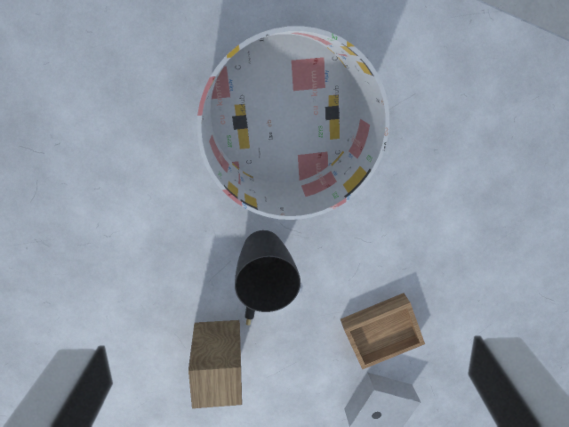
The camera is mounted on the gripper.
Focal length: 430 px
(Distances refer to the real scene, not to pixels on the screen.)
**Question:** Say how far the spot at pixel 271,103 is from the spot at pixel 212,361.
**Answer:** 268 millimeters

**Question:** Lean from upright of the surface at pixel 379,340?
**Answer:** 90°

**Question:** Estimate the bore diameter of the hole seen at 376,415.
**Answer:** 13 millimeters

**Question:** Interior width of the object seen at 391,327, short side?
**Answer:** 58 millimeters

